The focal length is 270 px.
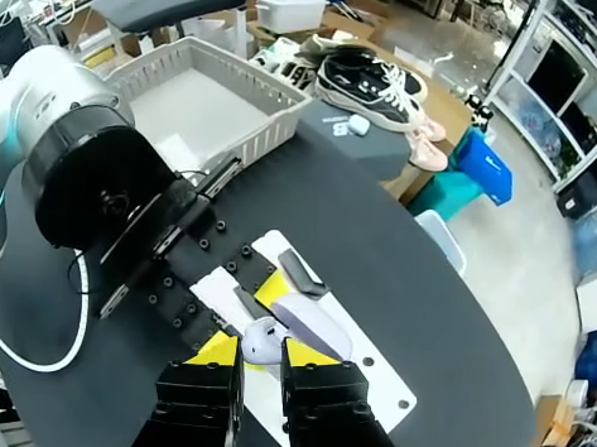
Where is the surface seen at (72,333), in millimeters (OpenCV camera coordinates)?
(-296, 146, 236)

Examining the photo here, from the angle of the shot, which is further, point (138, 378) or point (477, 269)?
point (477, 269)

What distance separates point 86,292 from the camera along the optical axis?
0.24 meters

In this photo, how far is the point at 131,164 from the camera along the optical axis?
0.10 meters

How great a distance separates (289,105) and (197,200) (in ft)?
1.00

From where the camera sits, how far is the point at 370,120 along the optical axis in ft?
2.07

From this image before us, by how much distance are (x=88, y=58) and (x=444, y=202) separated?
322.5cm

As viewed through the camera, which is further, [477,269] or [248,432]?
[477,269]

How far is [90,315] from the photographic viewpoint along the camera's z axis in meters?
0.25

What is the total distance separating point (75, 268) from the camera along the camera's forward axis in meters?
0.28

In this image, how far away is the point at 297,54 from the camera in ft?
2.09

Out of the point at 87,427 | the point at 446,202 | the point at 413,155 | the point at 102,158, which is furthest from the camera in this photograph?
the point at 446,202

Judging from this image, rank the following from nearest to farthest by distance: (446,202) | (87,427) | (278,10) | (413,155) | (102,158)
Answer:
(102,158), (87,427), (413,155), (446,202), (278,10)

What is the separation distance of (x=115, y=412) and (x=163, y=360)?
107 mm

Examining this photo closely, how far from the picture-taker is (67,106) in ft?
0.37

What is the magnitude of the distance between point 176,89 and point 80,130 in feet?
1.57

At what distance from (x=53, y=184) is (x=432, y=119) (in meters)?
1.09

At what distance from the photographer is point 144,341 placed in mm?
256

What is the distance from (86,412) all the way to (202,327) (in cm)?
29.3

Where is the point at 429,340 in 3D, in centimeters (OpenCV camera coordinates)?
(18.3, 15.3, 30.6)

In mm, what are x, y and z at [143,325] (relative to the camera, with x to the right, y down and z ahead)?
(-184, 122, 264)

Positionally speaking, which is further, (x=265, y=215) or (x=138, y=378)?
(x=265, y=215)

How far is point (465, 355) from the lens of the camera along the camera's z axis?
0.988ft
